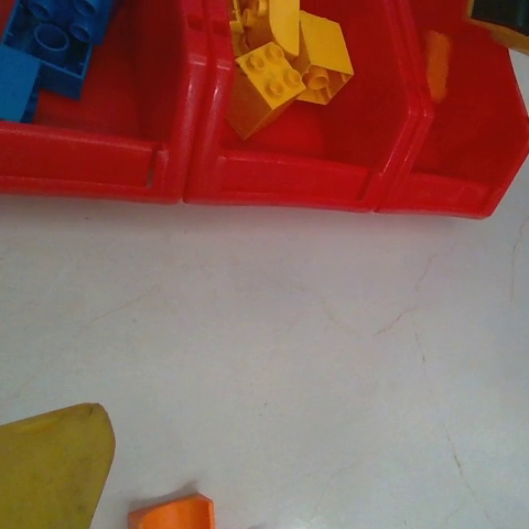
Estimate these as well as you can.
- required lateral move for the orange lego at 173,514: left
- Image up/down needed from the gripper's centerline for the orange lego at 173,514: down
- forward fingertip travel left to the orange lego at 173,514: 1.9 inches
